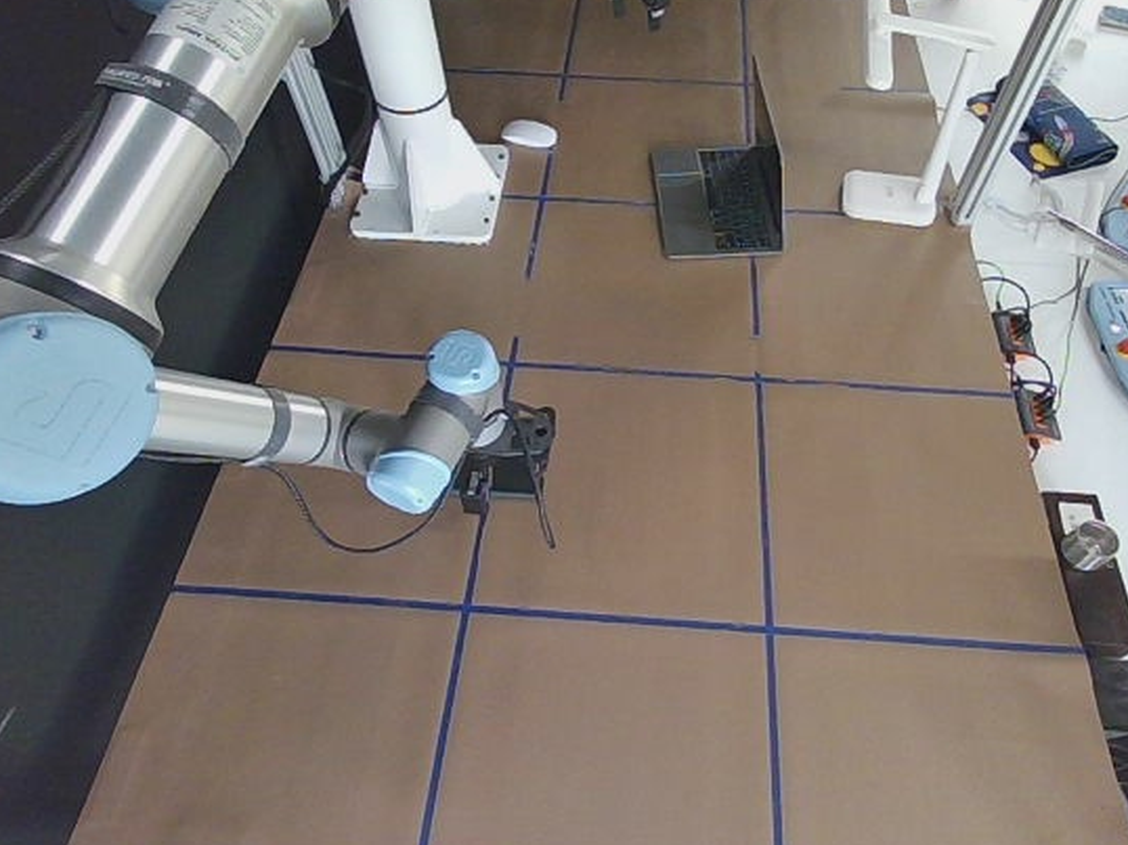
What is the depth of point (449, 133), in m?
1.344
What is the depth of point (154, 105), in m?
0.508
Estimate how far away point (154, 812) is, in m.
0.888
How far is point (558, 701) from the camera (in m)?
0.956
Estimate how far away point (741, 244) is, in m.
1.404
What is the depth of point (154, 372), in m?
0.489
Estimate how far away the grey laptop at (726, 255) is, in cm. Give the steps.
Opposite edges: (669, 258), (783, 252)
True size ~ 20.5 cm
Size in pixels = sqrt((783 - 669)**2 + (258 - 252)**2) = 114 px
Focal length ~ 770 px
Depth = focal length * true size / size in pixels = 770 * 20.5 / 114 = 138.5 cm
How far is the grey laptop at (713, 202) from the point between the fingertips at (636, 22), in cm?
34.5
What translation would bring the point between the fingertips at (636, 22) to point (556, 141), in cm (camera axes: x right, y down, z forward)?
-15.5, 14.8, 19.5
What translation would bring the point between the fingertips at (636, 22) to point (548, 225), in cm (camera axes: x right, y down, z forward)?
-16.2, 34.4, 7.3
